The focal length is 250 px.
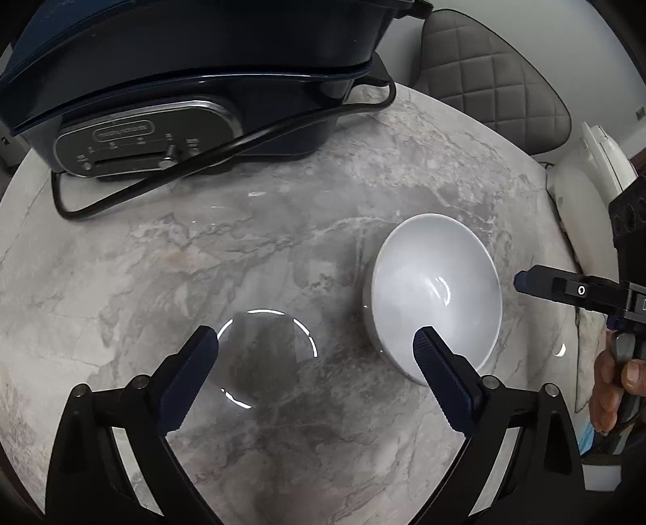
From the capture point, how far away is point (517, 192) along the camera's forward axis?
0.899ft

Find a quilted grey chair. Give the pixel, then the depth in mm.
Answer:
[494, 80], 391 mm

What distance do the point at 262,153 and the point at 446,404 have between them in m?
0.174

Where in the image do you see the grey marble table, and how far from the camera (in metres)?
(161,283), 0.142 metres

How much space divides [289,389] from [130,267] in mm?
137

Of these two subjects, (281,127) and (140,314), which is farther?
(140,314)

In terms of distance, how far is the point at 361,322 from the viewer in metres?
0.168

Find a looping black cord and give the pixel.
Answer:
(121, 198)

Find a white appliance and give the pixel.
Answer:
(584,194)

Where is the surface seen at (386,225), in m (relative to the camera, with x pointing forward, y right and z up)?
(0.194, 0.051, 0.030)

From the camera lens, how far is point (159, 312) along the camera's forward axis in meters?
0.136

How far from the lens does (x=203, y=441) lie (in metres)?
0.120

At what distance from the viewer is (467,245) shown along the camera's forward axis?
5.95 inches

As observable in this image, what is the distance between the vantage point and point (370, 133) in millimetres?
221

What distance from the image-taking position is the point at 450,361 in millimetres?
81

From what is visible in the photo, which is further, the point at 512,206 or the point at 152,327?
the point at 512,206

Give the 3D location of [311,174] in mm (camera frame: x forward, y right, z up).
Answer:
(190, -9, 69)

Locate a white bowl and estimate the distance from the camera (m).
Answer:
(435, 291), 0.167 m

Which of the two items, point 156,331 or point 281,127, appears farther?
point 156,331

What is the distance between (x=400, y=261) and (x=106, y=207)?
7.96 inches

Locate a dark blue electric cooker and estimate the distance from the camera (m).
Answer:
[182, 80], 0.082 m

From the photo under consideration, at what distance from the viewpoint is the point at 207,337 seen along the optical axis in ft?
0.311

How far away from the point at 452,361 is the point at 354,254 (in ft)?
0.368
